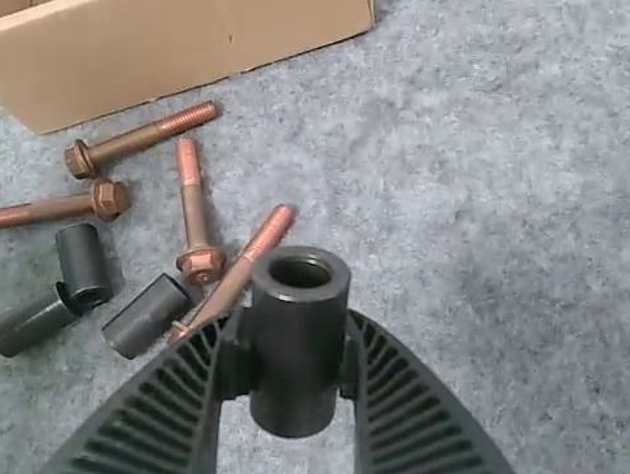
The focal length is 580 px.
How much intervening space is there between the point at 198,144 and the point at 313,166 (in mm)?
61

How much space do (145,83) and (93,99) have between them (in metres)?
0.028

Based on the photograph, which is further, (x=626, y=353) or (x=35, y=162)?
(x=35, y=162)

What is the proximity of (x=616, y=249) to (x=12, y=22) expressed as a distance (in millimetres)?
263

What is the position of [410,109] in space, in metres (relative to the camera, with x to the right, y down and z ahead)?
(0.044, -0.059, 0.270)

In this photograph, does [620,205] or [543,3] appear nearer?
[620,205]

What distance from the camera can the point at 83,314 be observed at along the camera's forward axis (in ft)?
0.860

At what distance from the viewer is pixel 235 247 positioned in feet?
0.852

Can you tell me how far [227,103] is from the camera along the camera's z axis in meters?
0.296

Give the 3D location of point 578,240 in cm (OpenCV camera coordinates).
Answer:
(10.4, 0.2, 22.8)

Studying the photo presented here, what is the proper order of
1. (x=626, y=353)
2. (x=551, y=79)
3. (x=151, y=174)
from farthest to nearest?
1. (x=151, y=174)
2. (x=551, y=79)
3. (x=626, y=353)

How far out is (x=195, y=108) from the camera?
0.938ft

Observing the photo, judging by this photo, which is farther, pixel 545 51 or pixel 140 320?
pixel 545 51

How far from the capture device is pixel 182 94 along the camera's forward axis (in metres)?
0.304

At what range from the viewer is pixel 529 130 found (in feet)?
0.827

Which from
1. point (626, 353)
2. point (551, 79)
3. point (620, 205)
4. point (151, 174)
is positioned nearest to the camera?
point (626, 353)

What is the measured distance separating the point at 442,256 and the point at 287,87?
119mm

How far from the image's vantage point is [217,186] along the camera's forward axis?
27.5cm

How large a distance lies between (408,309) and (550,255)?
59 millimetres

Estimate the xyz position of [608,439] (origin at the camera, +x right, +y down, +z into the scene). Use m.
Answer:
(0.100, 0.069, 0.199)

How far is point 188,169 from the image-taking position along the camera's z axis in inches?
10.72

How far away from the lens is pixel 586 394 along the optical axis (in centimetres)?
20.6

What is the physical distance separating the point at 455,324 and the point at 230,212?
0.367ft
